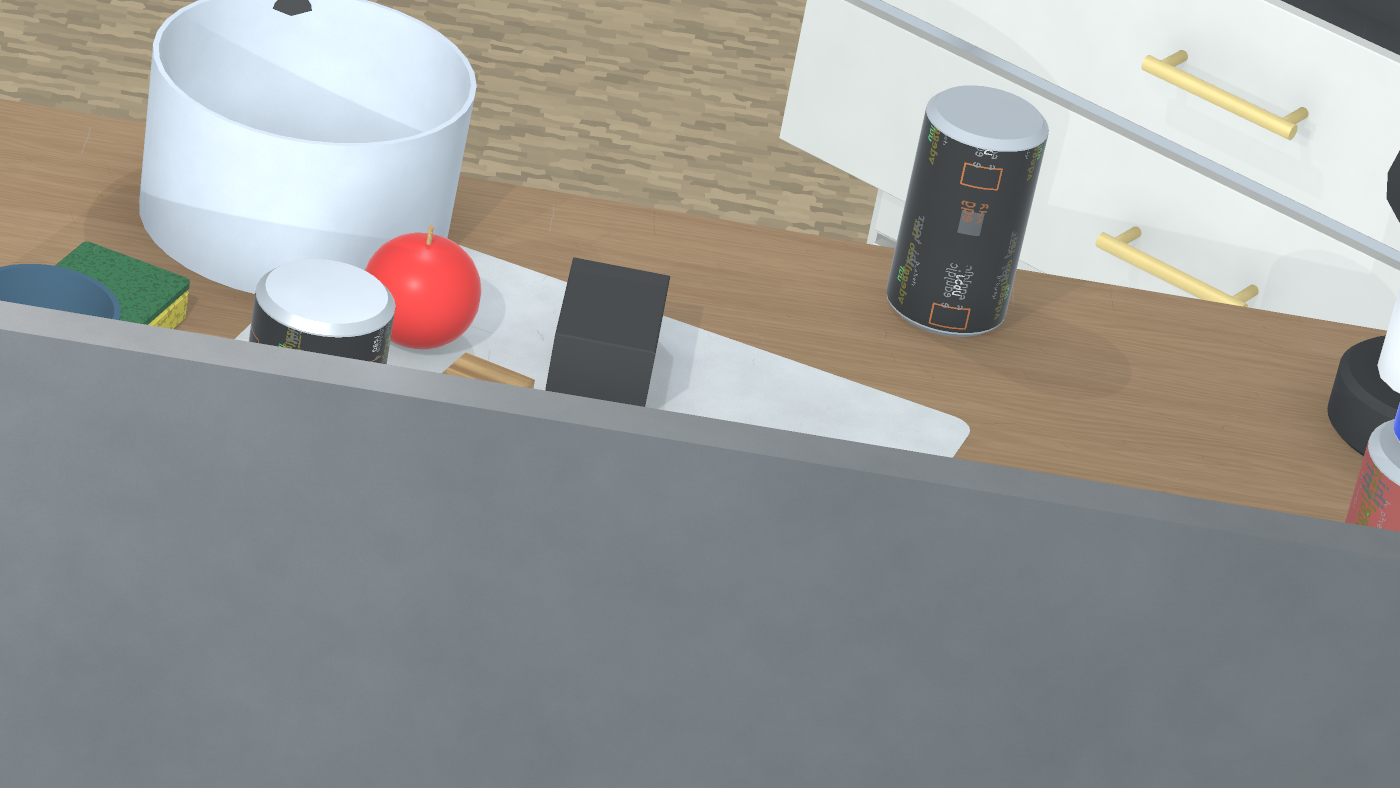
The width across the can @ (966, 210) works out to 0.07 metres.
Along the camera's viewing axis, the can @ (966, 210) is 2.44 metres out.
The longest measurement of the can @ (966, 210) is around 0.13 metres.
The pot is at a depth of 2.52 metres.
